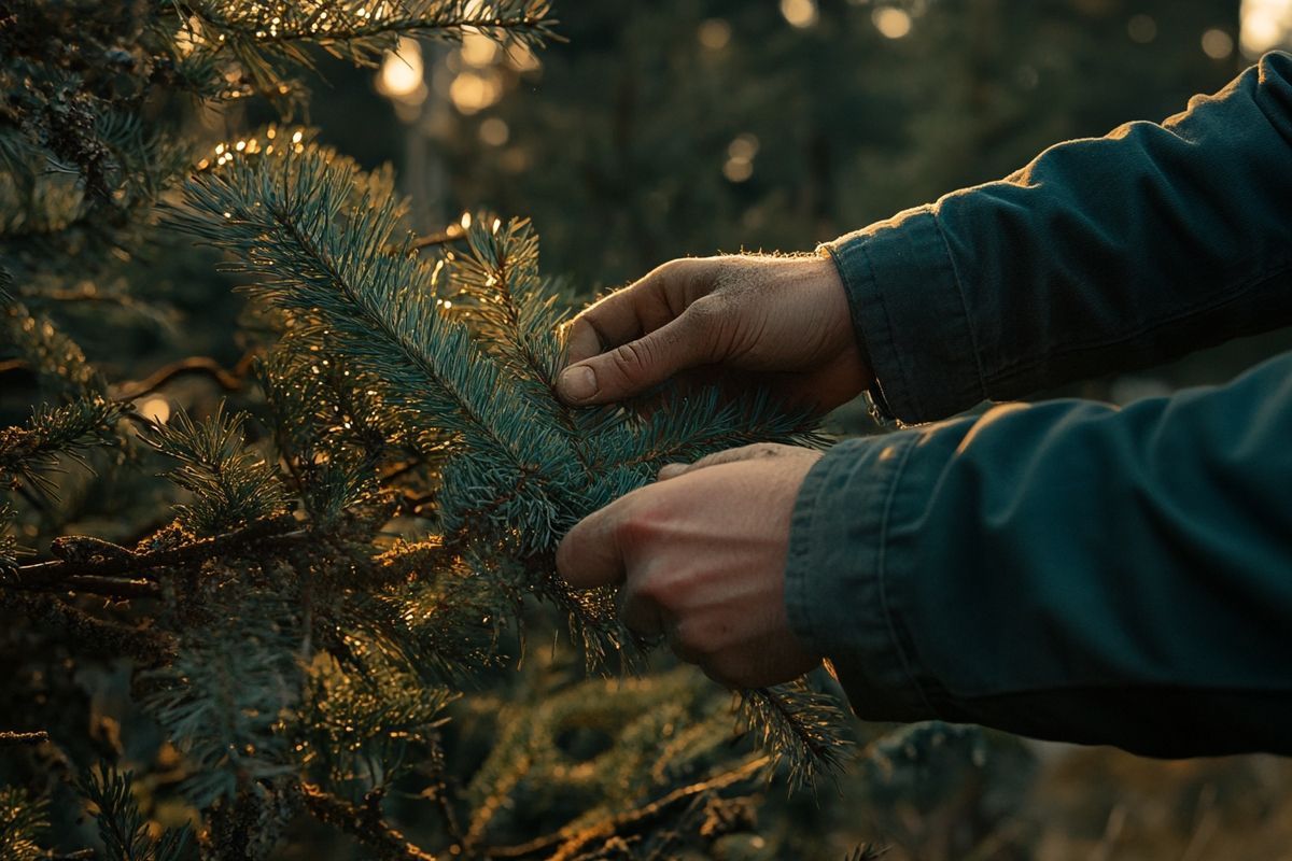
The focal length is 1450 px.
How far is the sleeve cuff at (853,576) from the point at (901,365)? 9.2 in
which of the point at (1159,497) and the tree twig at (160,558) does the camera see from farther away The tree twig at (160,558)
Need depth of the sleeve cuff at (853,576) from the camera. 23.6 in
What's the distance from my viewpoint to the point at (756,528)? 24.8 in
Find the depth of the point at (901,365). 31.7 in
